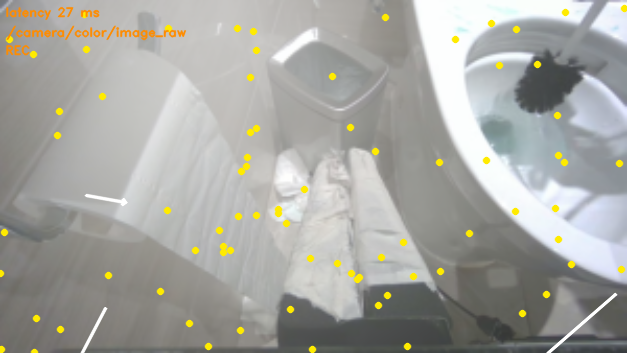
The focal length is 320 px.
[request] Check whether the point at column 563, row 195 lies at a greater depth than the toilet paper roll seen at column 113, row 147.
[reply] Yes.
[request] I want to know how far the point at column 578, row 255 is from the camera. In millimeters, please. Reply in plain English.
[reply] About 335 mm.
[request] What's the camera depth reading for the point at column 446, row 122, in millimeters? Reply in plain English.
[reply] The camera is 425 mm from the point at column 446, row 122.
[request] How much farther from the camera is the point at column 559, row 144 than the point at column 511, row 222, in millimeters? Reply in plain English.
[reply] It's 215 mm farther away.
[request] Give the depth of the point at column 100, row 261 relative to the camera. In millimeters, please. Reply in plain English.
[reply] 281 mm, roughly.
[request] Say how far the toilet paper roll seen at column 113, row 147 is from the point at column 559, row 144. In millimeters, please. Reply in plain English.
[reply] Roughly 682 mm.
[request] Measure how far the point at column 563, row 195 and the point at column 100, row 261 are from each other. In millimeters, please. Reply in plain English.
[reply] I get 638 mm.
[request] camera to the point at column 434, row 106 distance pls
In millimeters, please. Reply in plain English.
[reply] It's roughly 452 mm from the lens.
